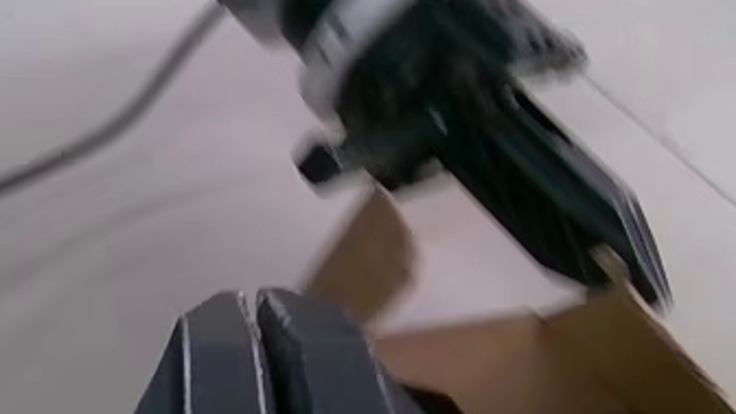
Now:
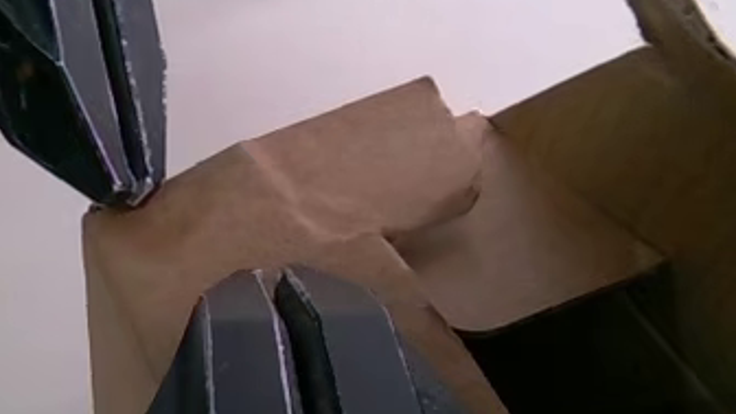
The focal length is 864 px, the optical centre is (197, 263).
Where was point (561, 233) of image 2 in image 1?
[559, 412]
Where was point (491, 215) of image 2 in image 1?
[512, 403]
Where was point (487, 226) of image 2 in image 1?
[509, 411]
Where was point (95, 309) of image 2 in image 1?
out of view
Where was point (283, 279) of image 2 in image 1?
on the gripper
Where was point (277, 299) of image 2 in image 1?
on the gripper
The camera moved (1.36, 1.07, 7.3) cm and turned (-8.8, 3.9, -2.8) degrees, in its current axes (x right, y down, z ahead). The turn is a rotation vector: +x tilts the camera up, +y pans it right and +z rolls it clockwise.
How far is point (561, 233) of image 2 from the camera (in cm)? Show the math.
Match in image 1: (559, 412)
Lens distortion: small
Corrected for the turn = (559, 412) rotated by (8.8, -3.9, 2.8) degrees = (482, 291)
Shift in x = 482 - 561 = -79 px
Pixels from centre = 482 - 197 = 285 px
Depth = (focal length · move right - pixels from centre · move ahead) / shift = (864 · 1.36 - 285 · 7.3) / (-79) = (1175.04 - 2080.5) / (-79) = -905.46 / (-79) = 11.5 cm
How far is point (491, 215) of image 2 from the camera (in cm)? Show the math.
Match in image 1: (512, 403)
Lens distortion: small
Corrected for the turn = (512, 403) rotated by (8.8, -3.9, 2.8) degrees = (439, 281)
Shift in y = 281 - 215 = 66 px
Pixels from centre = 281 - 263 = 18 px
Depth = (focal length · move down - pixels from centre · move ahead) / shift = (864 · 1.07 - 18 · 7.3) / 66 = (924.48 - 131.4) / 66 = 793.08 / 66 = 12.0 cm
